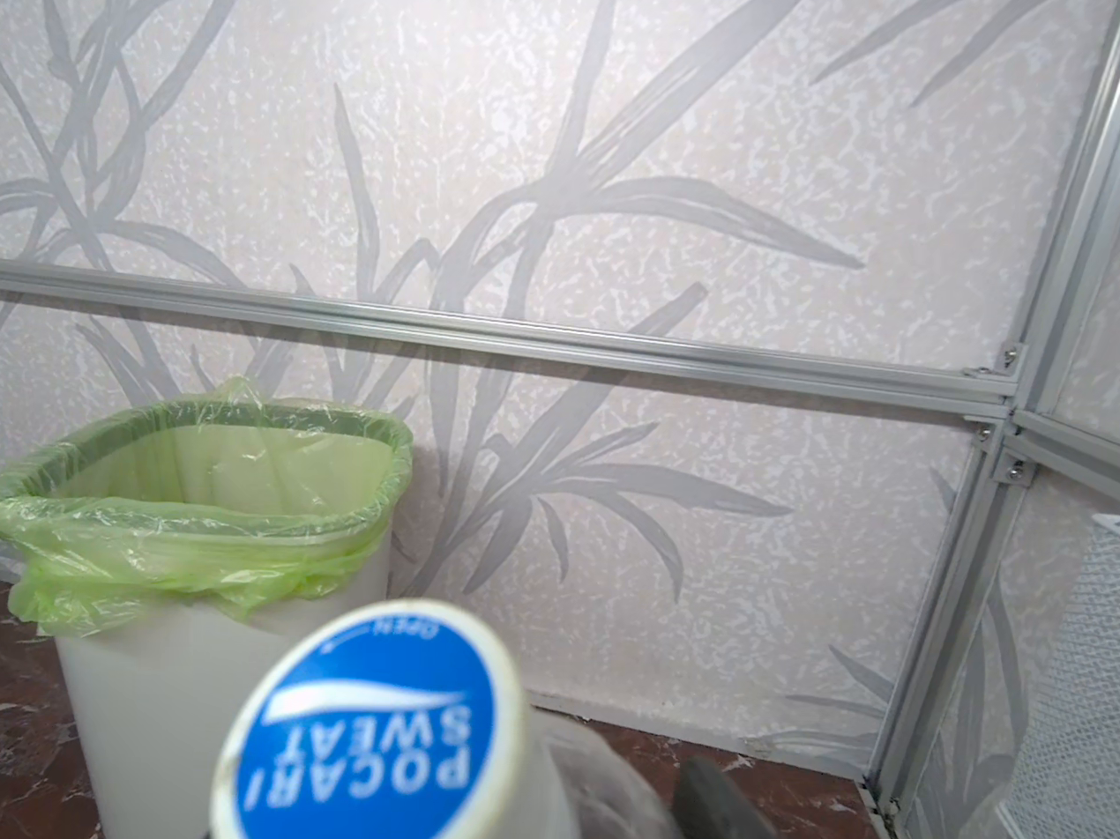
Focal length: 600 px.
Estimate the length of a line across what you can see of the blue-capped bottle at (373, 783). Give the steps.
Actual size ~ 5.3 cm
Edge pixels: (214, 783), (644, 783)
Size in the image = 644 - 214 = 430 px
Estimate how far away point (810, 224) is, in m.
0.530
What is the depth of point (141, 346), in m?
0.714
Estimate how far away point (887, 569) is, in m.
0.593
